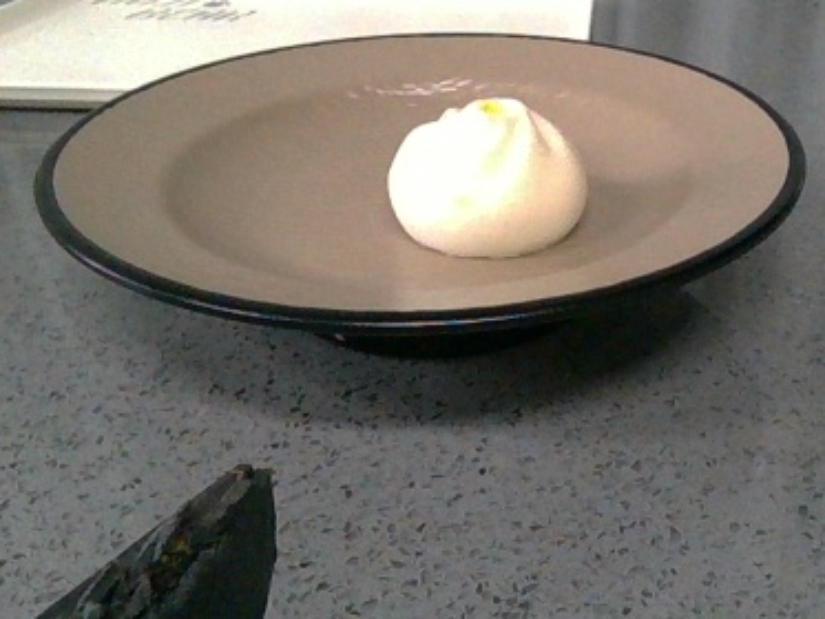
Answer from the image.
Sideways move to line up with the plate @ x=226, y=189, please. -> The left/right gap between the gripper fingers and the plate @ x=226, y=189 measures 108 millimetres left.
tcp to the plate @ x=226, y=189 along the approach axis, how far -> Looking down the gripper's axis, the fingertips are behind the plate @ x=226, y=189 by 184 millimetres.
